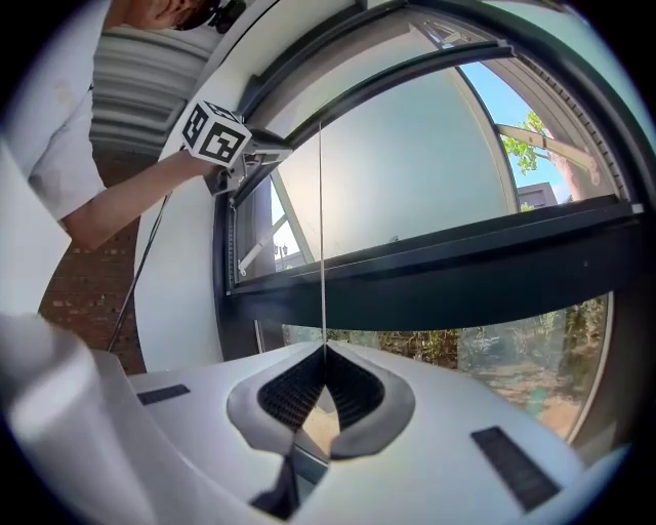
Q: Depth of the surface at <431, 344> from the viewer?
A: 1089 millimeters
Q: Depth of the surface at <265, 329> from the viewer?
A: 523 millimeters
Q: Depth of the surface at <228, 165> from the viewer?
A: 194 millimeters
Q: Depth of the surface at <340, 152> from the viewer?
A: 484 millimeters
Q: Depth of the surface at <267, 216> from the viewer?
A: 630 millimeters
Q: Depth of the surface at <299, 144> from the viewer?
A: 271 millimeters
